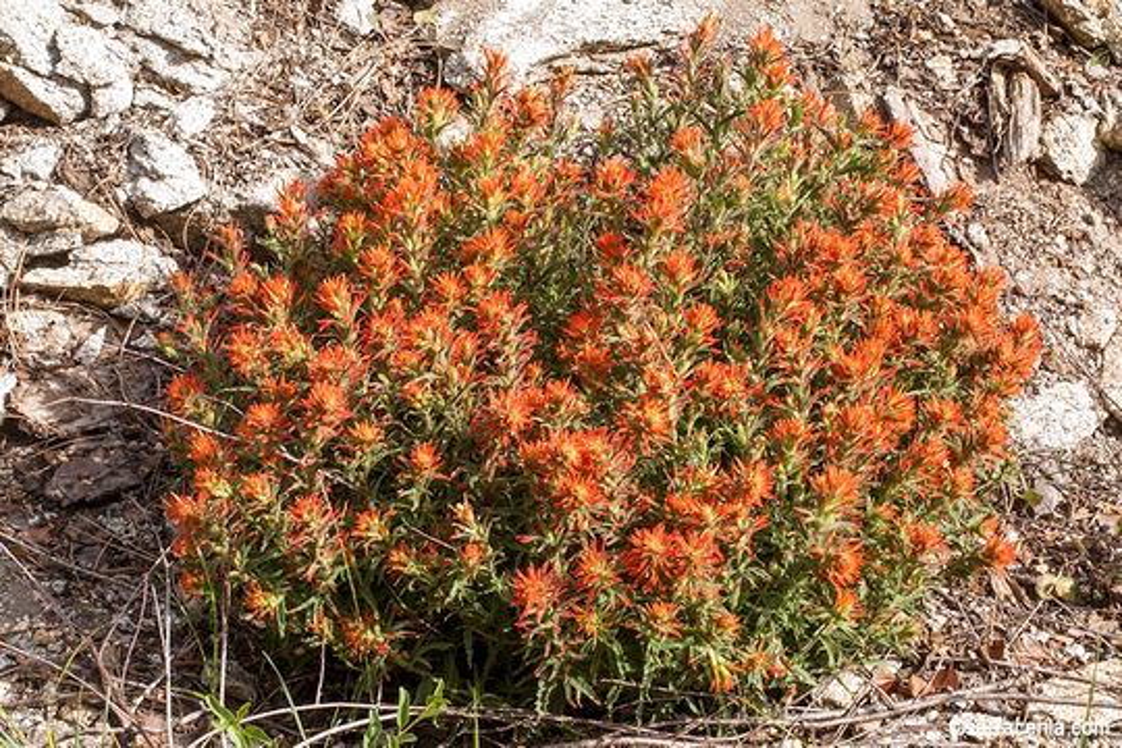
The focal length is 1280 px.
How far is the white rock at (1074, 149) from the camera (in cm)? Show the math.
Opposite edges: (1075, 112), (1075, 185)
Actual span ≈ 25.5 cm
Span in pixels = 185 - 112 = 73 px
Distance = focal length × actual span / span in pixels = 1280 × 25.5 / 73 = 447.1 cm
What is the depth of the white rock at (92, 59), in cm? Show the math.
Opposite edges: (54, 68), (130, 68)
Actual span ≈ 23.1 cm
Span in pixels = 130 - 54 = 76 px
Distance = focal length × actual span / span in pixels = 1280 × 23.1 / 76 = 389.1 cm
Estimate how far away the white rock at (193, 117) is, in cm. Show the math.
Opposite edges: (171, 114), (216, 114)
Actual span ≈ 13.9 cm
Span in pixels = 216 - 171 = 45 px
Distance = focal length × actual span / span in pixels = 1280 × 13.9 / 45 = 395.4 cm
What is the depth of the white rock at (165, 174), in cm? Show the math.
Opposite edges: (147, 130), (147, 219)
Actual span ≈ 26.8 cm
Span in pixels = 219 - 130 = 89 px
Distance = focal length × actual span / span in pixels = 1280 × 26.8 / 89 = 385.4 cm
